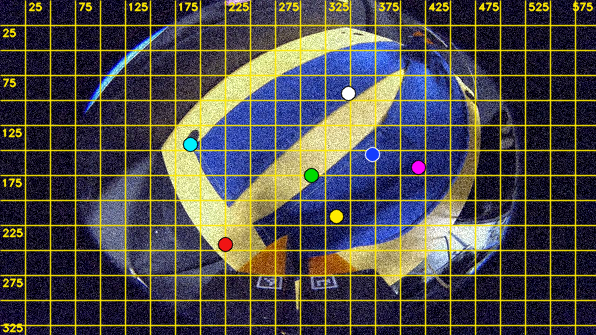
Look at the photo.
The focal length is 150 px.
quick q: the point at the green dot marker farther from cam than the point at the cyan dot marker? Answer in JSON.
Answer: {"result": false}
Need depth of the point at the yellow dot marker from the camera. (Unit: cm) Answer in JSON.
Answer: {"result_cm": 19.7}
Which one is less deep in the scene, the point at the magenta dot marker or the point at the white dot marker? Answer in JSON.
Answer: {"result": "point at the magenta dot marker"}
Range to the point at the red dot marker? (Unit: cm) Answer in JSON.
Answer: {"result_cm": 24.1}
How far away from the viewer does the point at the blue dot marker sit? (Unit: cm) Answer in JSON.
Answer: {"result_cm": 21.9}
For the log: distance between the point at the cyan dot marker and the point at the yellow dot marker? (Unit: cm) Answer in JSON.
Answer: {"result_cm": 39.0}
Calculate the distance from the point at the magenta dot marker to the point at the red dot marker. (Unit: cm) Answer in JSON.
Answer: {"result_cm": 39.4}
